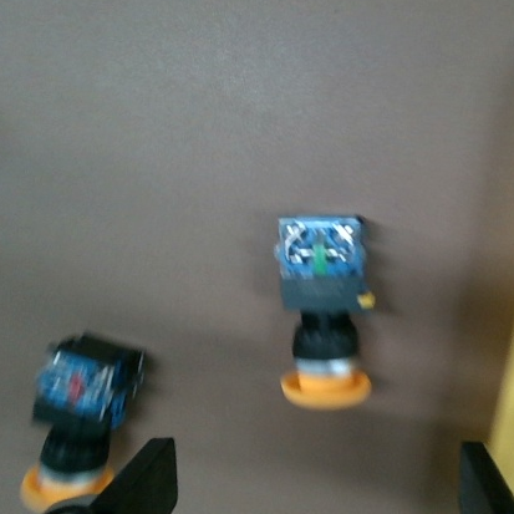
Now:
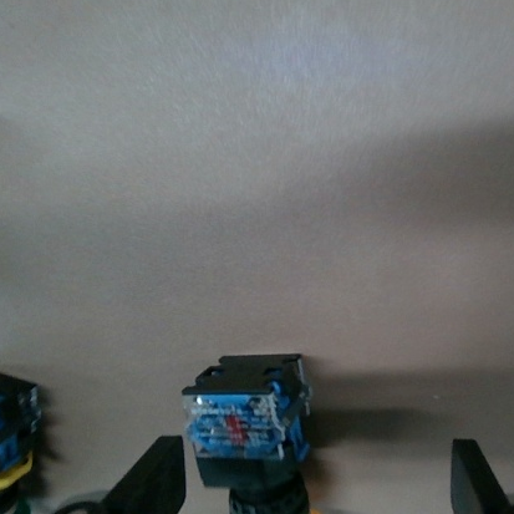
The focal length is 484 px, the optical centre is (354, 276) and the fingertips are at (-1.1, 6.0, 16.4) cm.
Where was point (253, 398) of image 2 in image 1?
[99, 365]
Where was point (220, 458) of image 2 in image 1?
[54, 406]
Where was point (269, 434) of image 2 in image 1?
[98, 398]
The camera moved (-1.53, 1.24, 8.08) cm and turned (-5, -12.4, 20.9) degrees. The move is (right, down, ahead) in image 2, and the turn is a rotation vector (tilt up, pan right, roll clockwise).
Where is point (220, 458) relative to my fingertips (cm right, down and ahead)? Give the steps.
Same point in image 1: (54, 406)
Lens distortion: small
With the camera's turn undone = (54, 406) rotated by (5, 12.4, -20.9) degrees = (236, 422)
Parallax in y = 422 − 458 = -36 px
Pixels from centre = 422 − 276 = 146 px
Depth = (focal length × move down − pixels from centre × move ahead) ÷ parallax = (484 × 1.24 − 146 × 8.08) ÷ (-36) = (600.16 − 1179.68) ÷ (-36) = -579.52 ÷ (-36) = 16.1 cm
Right of the camera = (x − centre x) × depth ÷ focal length = (220 − 354) × 16.1 ÷ 484 = -4.5 cm
Down from the camera = (y − centre y) × depth ÷ focal length = (458 − 276) × 16.1 ÷ 484 = 6.1 cm
Offset = (right, down, depth) − fingertips = (-4.5, 6.1, 16.1) − (-1.1, 6.0, 16.4) = (-3.4, 0.1, -0.3) cm
Between the fingers? maybe
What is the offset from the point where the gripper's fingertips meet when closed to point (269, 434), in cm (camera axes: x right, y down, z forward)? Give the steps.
Same point in image 1: (98, 398)
Lens distortion: small
With the camera's turn undone = (98, 398) rotated by (5, 12.4, -20.9) degrees = (268, 405)
Parallax in y = 405 − 434 = -29 px
Pixels from centre = 405 − 276 = 129 px
Depth = (focal length × move down − pixels from centre × move ahead) ÷ parallax = (484 × 1.24 − 129 × 8.08) ÷ (-29) = (600.16 − 1042.32) ÷ (-29) = -442.16 ÷ (-29) = 15.2 cm
Right of the camera = (x − centre x) × depth ÷ focal length = (269 − 354) × 15.2 ÷ 484 = -2.7 cm
Down from the camera = (y − centre y) × depth ÷ focal length = (434 − 276) × 15.2 ÷ 484 = 5.0 cm
Offset = (right, down, depth) − fingertips = (-2.7, 5.0, 15.2) − (-1.1, 6.0, 16.4) = (-1.6, -1.0, -1.2) cm
Between the fingers? maybe
